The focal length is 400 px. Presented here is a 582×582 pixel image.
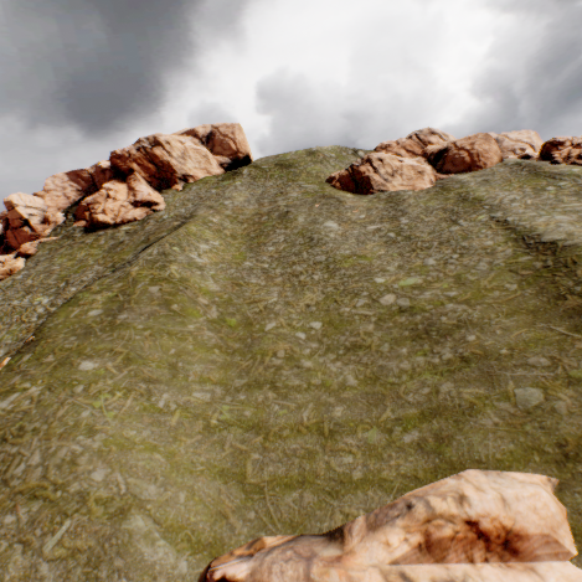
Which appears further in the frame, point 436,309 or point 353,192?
point 353,192

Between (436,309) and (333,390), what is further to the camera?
(436,309)

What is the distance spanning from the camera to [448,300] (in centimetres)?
2659

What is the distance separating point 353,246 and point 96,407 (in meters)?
25.9

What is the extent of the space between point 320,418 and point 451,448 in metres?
6.59

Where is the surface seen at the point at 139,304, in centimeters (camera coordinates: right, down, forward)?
(-1169, 87, 3257)

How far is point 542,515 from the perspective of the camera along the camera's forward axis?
39.7 feet

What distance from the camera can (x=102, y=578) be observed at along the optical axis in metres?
14.5

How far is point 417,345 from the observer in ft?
77.8

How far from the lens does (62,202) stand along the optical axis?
74.6 meters

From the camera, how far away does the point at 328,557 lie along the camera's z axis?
12040mm

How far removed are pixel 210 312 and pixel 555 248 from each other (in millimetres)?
25894

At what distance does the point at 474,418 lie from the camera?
17586 mm

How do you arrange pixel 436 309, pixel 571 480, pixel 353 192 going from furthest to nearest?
pixel 353 192 > pixel 436 309 > pixel 571 480

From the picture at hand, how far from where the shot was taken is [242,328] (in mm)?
30628

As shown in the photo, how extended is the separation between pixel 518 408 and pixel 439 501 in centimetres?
724

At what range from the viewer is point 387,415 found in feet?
65.4

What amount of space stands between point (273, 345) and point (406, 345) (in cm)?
905

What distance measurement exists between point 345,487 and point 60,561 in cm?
1017

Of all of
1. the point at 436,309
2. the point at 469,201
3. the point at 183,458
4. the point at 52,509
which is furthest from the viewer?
the point at 469,201

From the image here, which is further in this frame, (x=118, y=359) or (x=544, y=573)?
(x=118, y=359)

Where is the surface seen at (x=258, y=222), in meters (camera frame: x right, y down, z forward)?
(-4.03, -9.04, 51.42)

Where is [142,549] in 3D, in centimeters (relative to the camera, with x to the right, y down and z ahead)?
(-505, 882, 1531)
